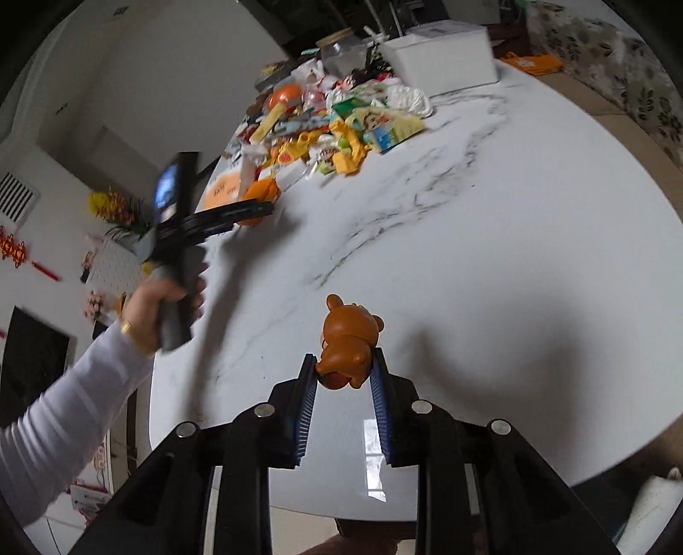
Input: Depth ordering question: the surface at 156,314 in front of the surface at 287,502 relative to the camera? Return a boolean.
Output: false
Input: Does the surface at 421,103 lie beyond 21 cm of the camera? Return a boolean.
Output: true
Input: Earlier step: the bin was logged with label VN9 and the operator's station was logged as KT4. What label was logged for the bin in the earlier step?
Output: VN9
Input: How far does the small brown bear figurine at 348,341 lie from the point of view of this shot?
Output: 12.1 cm
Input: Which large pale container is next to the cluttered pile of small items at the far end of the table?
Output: A white box
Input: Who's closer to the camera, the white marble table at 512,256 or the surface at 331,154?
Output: the white marble table at 512,256
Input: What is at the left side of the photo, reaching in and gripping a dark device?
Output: A person's hand and arm
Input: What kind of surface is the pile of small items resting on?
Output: They are on a white tabletop with grey marble-like veins.
